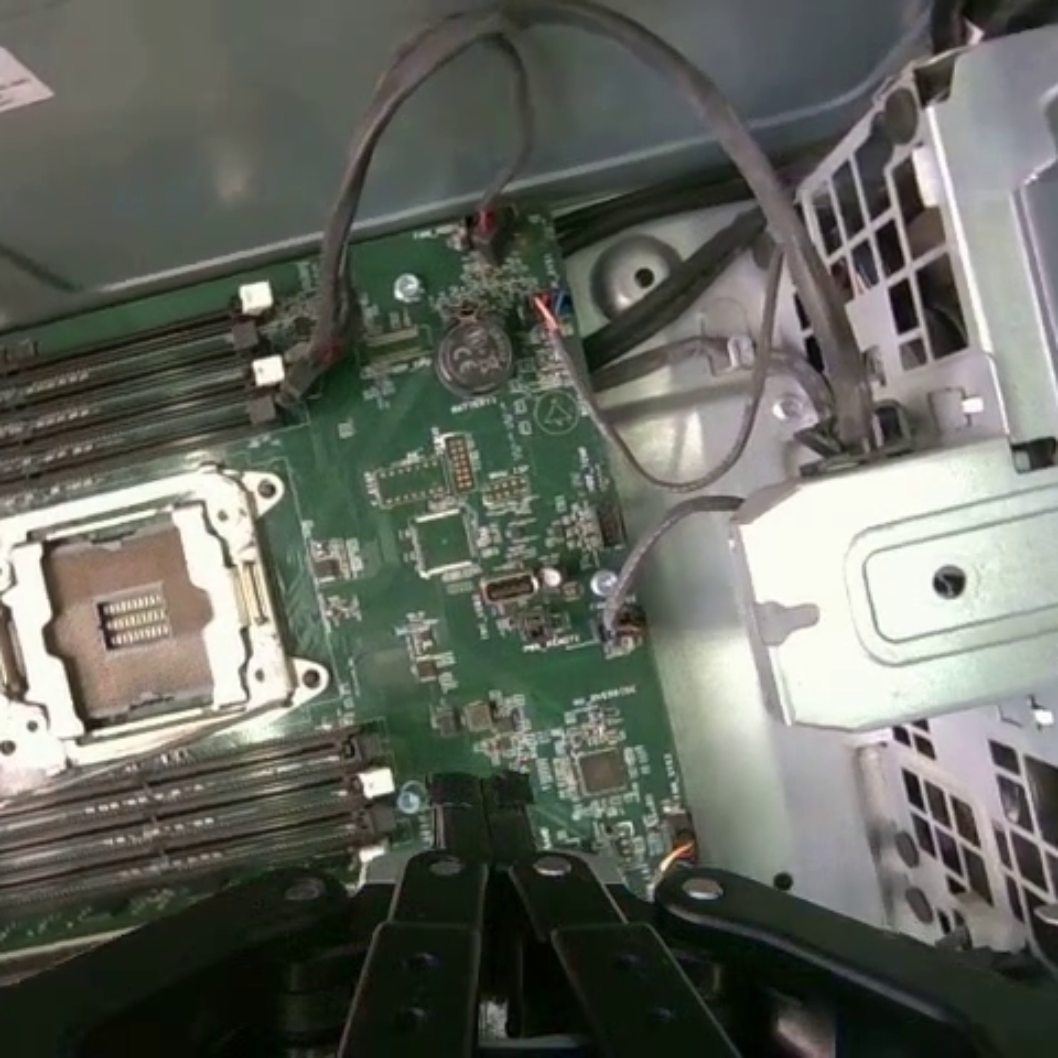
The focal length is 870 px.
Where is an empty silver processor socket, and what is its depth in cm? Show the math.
Pixel: (135, 618)
Endpoints: (97, 496), (158, 747)
Size in pixels = sqrt((158 - 97)^2 + (747 - 496)^2) = 258 px
Physical size: about 7.6 cm
Depth = focal length * physical size / size in pixels = 870 * 7.6 / 258 = 25.6 cm
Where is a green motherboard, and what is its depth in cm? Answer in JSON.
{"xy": [490, 552], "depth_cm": 25.0}
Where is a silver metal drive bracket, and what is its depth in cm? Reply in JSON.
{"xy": [931, 583], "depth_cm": 16.4}
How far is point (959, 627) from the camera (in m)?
0.164
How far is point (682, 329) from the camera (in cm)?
26.3
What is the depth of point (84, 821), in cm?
25.5
